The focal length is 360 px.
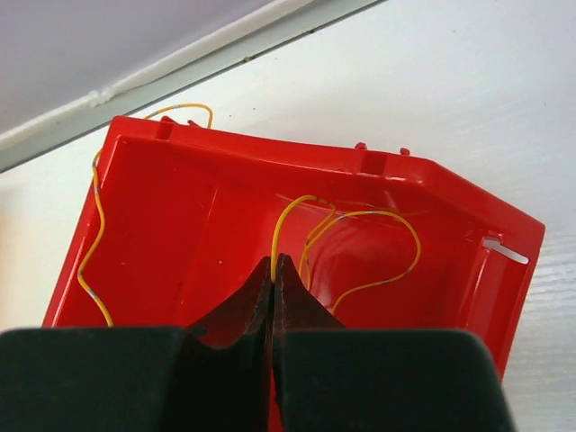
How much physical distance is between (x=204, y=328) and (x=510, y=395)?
0.473ft

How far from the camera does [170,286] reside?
0.203m

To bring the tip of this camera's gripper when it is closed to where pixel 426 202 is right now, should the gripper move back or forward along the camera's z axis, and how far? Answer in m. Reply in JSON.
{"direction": "back", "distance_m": 0.033}

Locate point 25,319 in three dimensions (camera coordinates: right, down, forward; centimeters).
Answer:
(-21.4, 8.1, 28.4)

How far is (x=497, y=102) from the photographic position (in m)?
0.172

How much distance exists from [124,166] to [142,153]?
1.0 cm

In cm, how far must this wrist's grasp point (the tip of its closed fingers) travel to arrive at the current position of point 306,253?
4.3

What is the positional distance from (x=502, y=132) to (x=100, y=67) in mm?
291

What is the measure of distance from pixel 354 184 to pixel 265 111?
123 mm

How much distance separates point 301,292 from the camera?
10.2 cm

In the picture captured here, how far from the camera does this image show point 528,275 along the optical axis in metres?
0.121

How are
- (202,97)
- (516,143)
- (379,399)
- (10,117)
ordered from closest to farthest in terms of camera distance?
(379,399) → (516,143) → (202,97) → (10,117)

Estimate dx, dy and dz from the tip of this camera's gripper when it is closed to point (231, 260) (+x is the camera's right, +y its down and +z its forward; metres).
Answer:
(-0.029, 0.006, 0.062)

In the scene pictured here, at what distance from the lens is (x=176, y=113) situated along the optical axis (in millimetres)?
256

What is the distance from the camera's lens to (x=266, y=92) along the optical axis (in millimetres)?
227

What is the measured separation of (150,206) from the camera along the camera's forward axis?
179 millimetres

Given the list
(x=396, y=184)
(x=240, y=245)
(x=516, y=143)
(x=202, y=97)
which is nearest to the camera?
(x=396, y=184)

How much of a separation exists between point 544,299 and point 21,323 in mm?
357

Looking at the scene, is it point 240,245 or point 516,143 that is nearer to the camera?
point 516,143

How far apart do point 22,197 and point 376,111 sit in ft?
1.031

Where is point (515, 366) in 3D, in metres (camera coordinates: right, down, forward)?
(0.097, 0.064, 0.151)

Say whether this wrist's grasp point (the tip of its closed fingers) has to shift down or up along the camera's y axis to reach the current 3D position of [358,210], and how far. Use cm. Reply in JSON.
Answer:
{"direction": "up", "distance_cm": 2.3}

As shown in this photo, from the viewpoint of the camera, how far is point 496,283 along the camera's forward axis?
123 millimetres

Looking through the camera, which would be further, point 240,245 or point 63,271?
point 240,245

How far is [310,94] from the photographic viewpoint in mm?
215

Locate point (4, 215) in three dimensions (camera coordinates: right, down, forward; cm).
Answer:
(-26.1, -0.3, 32.1)

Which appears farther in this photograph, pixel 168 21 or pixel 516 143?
pixel 168 21
